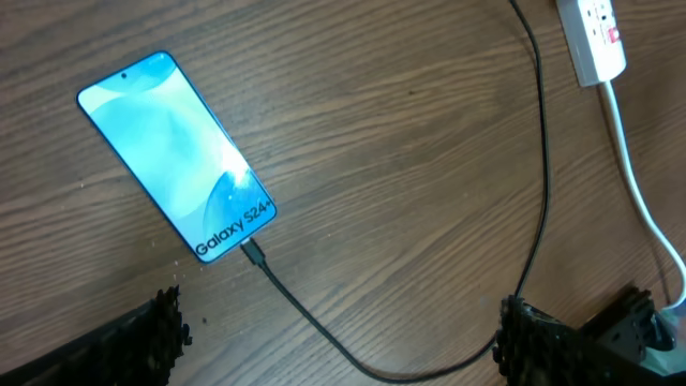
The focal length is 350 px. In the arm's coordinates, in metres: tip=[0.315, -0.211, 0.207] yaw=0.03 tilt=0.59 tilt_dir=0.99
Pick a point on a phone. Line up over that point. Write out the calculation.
Phone: pixel (146, 108)
Where the gripper would land: (252, 236)
Gap right in the picture ~ -0.081 m
Gap up in the picture ~ 0.099 m
Picture right, in the arm's axes = (cos(yaw), sin(yaw)) = (cos(0.03), sin(0.03)) = (1.000, 0.030)
Picture up, in the arm's axes = (-sin(yaw), cos(yaw)) = (-0.030, 1.000)
Move = gap right * picture right + gap up * picture up = -0.081 * (1.000, 0.030) + 0.099 * (-0.030, 1.000) = (-0.084, 0.097) m
Target = tip + move = (0.315, -0.211) + (-0.084, 0.097) = (0.231, -0.114) m
Distance to move = sqrt((-0.084)**2 + 0.097**2) = 0.128 m
Already lined up (within 0.02 m)? 0.128 >= 0.02, so no
